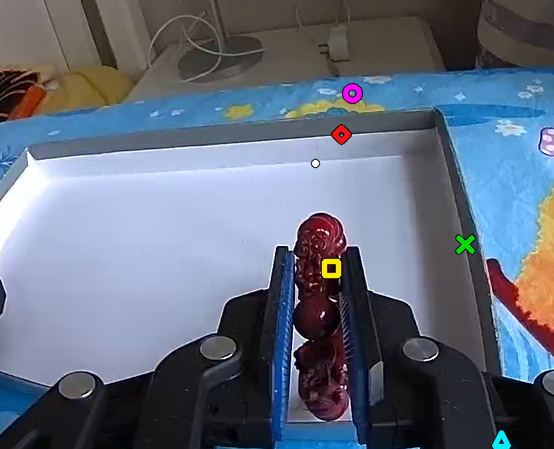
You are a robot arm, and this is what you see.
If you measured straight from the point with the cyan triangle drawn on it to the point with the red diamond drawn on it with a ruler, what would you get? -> About 21.5 cm.
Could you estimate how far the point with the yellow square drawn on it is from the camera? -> About 12.0 cm.
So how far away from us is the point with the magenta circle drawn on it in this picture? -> About 31.7 cm.
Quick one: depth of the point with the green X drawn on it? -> About 18.5 cm.
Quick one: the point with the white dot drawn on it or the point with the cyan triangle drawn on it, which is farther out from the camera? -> The point with the white dot drawn on it.
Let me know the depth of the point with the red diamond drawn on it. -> About 25.8 cm.
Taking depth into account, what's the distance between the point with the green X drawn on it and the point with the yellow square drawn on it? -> About 9.4 cm.
